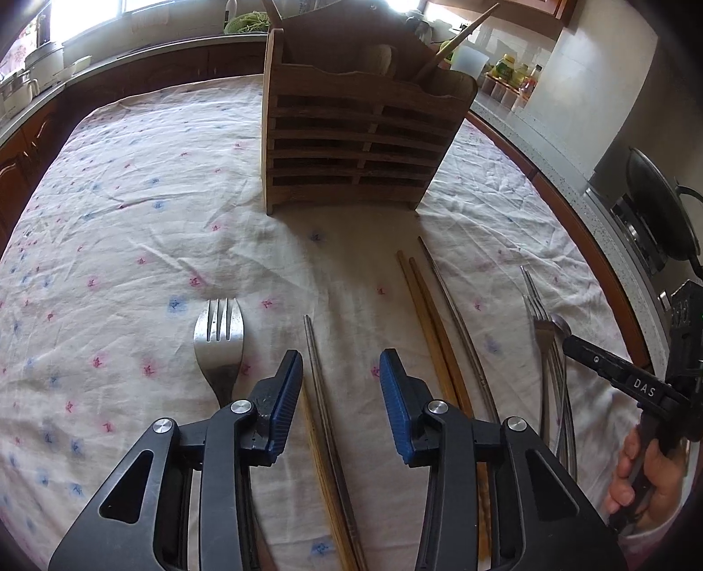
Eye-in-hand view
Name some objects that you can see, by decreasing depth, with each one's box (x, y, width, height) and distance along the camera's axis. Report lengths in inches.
1. silver metal fork: [523, 295, 31, 152], 7.1 in
2. wooden utensil holder: [261, 29, 216, 185], 6.4 in
3. wooden chopstick: [397, 251, 93, 309], 6.0 in
4. silver metal fork: [193, 298, 51, 110], 5.2 in

